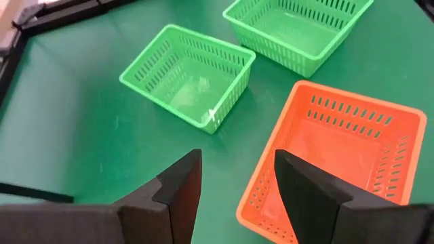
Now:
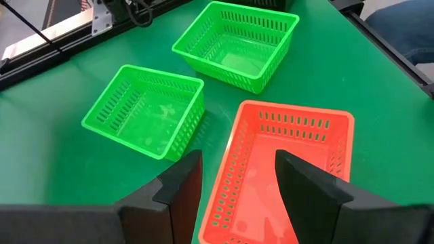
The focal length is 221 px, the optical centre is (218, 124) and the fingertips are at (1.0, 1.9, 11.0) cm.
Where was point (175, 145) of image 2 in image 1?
[215, 116]
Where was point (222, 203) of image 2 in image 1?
[261, 183]
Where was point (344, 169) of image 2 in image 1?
[408, 171]
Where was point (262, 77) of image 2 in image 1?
[320, 59]
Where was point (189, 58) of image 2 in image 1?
[239, 27]
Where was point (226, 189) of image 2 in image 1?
[267, 170]
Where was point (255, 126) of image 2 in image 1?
[302, 110]
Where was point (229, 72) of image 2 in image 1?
[284, 48]
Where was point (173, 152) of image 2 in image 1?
[212, 123]
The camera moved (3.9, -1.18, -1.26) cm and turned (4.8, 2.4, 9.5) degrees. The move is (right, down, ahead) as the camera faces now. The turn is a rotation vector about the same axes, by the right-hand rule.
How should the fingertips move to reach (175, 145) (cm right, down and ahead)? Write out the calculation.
Same point in image 1: (215, 116)
Lens distortion: small
With the camera's turn undone = (215, 116) rotated by (-4.8, -2.4, -9.5) degrees = (206, 136)
Disparity in x = 206 - 175 = 31 px
Pixels from centre = 206 - 218 = -12 px
Depth = (focal length × move right - pixels from centre × move ahead) / disparity = (221 × 3.9 - (-12) × (-1.26)) / 31 = (861.9 - 15.12) / 31 = 846.78 / 31 = 27.3 cm
Right of the camera = (x - centre x) × depth / focal length = (175 - 218) × 27.3 / 221 = -5.3 cm
Down from the camera = (y - centre y) × depth / focal length = (145 - 124) × 27.3 / 221 = 2.6 cm
Offset = (right, down, depth) - fingertips = (-5.3, 2.6, 27.3) - (1.0, 1.9, 11.0) = (-6.3, 0.7, 16.3) cm
Between the fingers? no
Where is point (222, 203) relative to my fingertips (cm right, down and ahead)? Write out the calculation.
Same point in image 1: (261, 183)
Lens distortion: small
With the camera's turn undone = (261, 183) rotated by (-4.8, -2.4, -9.5) degrees = (263, 195)
Disparity in x = 263 - 222 = 41 px
Pixels from centre = 263 - 218 = 45 px
Depth = (focal length × move right - pixels from centre × move ahead) / disparity = (221 × 3.9 - 45 × (-1.26)) / 41 = (861.9 - (-56.7)) / 41 = 918.6 / 41 = 22.4 cm
Right of the camera = (x - centre x) × depth / focal length = (222 - 218) × 22.4 / 221 = 0.4 cm
Down from the camera = (y - centre y) × depth / focal length = (203 - 124) × 22.4 / 221 = 8.0 cm
Offset = (right, down, depth) - fingertips = (0.4, 8.0, 22.4) - (1.0, 1.9, 11.0) = (-0.6, 6.1, 11.4) cm
Between the fingers? no
